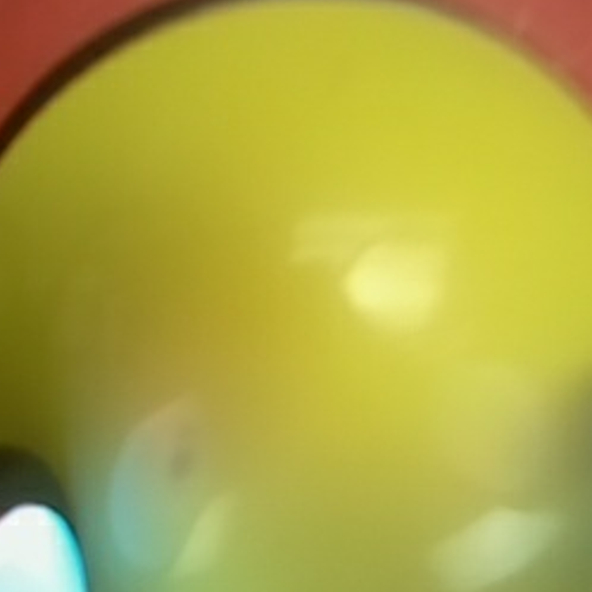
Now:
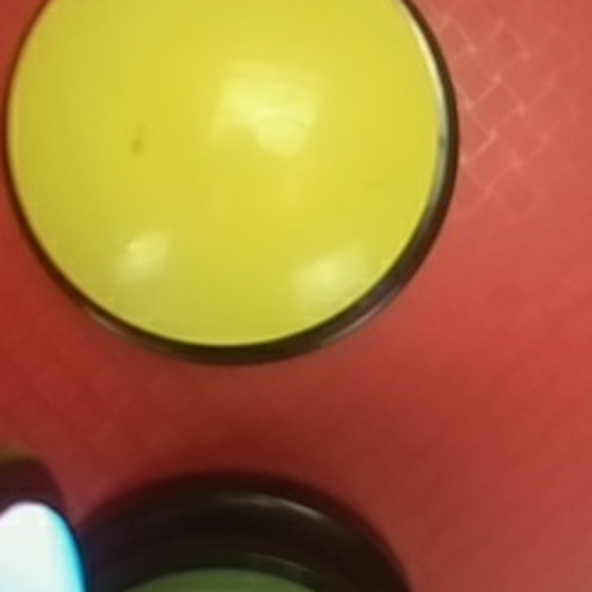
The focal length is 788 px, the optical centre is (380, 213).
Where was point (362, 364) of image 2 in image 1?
out of view
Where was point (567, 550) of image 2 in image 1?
out of view
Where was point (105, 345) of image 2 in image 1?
out of view
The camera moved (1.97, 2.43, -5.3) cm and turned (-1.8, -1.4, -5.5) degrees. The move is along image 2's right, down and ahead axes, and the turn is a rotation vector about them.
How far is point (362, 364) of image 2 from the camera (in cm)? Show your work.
Match in image 1: out of view, so can't triangulate
Depth by eye ~ 15.9 cm
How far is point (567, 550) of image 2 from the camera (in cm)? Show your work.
Match in image 1: out of view, so can't triangulate
Depth by eye ~ 16.8 cm
